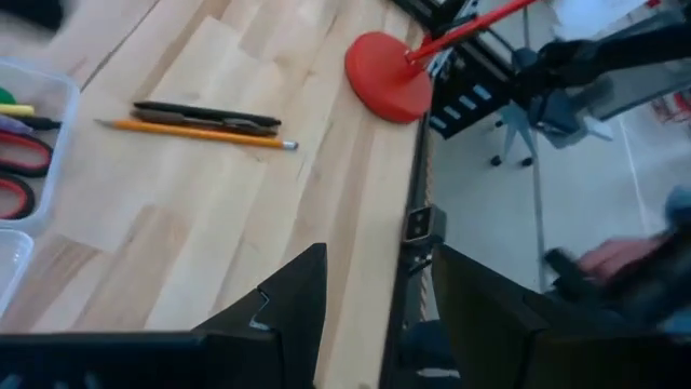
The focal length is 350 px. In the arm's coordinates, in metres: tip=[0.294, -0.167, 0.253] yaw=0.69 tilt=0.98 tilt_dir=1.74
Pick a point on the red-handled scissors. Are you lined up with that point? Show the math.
Red-handled scissors: pixel (13, 168)
Going straight down, the gripper lands at: (184, 326)
Error right in the image ≈ -0.140 m
Error up in the image ≈ 0.100 m
Image right, in the arm's axes = (cos(yaw), sin(yaw)) = (cos(0.69), sin(0.69)) = (0.771, 0.637)
Image up, in the arm's axes = (-sin(yaw), cos(yaw)) = (-0.637, 0.771)
Move = error right × image right + error up × image up = -0.140 × (0.771, 0.637) + 0.100 × (-0.637, 0.771) = (-0.172, -0.012) m
Target = tip + move = (0.294, -0.167) + (-0.172, -0.012) = (0.122, -0.179) m
Length of the move = √((-0.172)² + (-0.012)²) = 0.172 m
Lined up (within 0.02 m)? 0.172 ≥ 0.02, so no
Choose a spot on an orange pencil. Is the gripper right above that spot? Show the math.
Orange pencil: pixel (123, 124)
Going straight down, the gripper lands at: (184, 326)
Error right in the image ≈ -0.085 m
Error up in the image ≈ 0.165 m
Image right, in the arm's axes = (cos(yaw), sin(yaw)) = (cos(0.69), sin(0.69)) = (0.771, 0.637)
Image up, in the arm's axes = (-sin(yaw), cos(yaw)) = (-0.637, 0.771)
Move = error right × image right + error up × image up = -0.085 × (0.771, 0.637) + 0.165 × (-0.637, 0.771) = (-0.171, 0.073) m
Target = tip + move = (0.294, -0.167) + (-0.171, 0.073) = (0.123, -0.094) m
Length of the move = √((-0.171)² + 0.073²) = 0.186 m
Lined up (within 0.02 m)? 0.186 ≥ 0.02, so no
